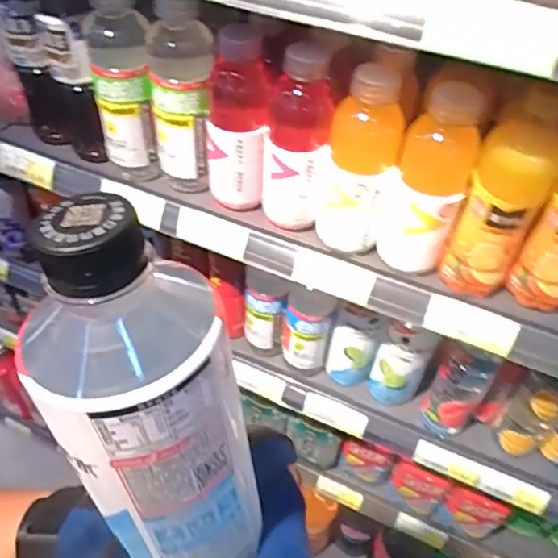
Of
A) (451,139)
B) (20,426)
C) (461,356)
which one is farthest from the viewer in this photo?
(20,426)

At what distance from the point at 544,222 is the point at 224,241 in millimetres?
324

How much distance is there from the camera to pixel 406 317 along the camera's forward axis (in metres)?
0.560

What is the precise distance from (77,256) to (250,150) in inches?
16.69

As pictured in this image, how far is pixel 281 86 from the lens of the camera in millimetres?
494

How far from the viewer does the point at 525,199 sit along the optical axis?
1.493 feet

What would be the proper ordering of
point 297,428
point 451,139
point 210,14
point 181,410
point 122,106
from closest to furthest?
point 181,410 < point 451,139 < point 210,14 < point 122,106 < point 297,428

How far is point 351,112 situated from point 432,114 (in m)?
0.068

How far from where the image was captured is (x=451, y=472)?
0.735 m

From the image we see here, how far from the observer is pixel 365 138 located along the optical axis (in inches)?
19.25

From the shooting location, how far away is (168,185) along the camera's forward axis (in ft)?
2.146

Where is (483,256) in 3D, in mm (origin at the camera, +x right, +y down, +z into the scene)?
(190, -21, 504)

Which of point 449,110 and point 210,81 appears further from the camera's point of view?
point 210,81

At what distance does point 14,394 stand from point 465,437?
1.119 meters

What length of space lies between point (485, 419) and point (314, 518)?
0.519 metres

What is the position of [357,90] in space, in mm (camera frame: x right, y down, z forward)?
(67, -161, 465)

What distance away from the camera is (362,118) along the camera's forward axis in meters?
0.476

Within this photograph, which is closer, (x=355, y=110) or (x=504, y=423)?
(x=355, y=110)

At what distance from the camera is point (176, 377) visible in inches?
6.32

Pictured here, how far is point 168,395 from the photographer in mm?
160

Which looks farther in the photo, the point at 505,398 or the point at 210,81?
the point at 505,398

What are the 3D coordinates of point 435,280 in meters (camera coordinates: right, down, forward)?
(0.160, 0.001, 0.553)

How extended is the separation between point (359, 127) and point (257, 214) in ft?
0.583
